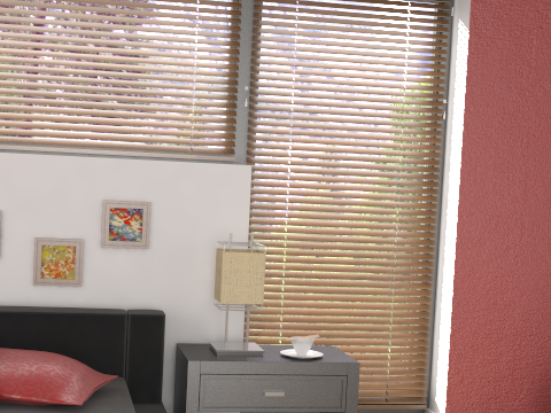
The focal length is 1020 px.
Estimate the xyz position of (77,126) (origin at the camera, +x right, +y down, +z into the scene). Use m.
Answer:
(-0.88, -0.36, 4.54)

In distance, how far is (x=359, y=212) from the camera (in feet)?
15.8

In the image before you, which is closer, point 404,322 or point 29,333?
point 29,333

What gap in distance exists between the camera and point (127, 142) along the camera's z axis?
183 inches

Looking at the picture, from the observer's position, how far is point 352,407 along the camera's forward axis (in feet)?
13.4

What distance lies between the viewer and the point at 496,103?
4755 millimetres

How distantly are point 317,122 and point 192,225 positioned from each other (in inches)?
33.9

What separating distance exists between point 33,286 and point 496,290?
213cm

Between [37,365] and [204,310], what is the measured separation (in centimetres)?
96

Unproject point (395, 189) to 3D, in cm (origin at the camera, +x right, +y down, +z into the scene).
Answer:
(57, -8, 486)

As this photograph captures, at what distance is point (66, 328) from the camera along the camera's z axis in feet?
13.4

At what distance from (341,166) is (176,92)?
0.84 m

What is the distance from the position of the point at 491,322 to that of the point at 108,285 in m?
1.81

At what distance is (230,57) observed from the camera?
15.3 ft

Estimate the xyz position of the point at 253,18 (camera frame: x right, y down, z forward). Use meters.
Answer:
(-0.10, -0.86, 4.71)

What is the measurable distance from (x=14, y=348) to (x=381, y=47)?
2.17m

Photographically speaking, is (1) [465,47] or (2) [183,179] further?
(1) [465,47]

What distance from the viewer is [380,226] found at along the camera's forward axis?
4848 mm

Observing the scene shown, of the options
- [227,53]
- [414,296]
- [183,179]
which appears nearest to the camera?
[183,179]

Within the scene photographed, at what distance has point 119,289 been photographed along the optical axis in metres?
4.33

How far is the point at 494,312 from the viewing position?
4795mm

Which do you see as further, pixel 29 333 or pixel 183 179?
pixel 183 179

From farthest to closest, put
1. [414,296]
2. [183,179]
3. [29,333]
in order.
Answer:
[414,296]
[183,179]
[29,333]
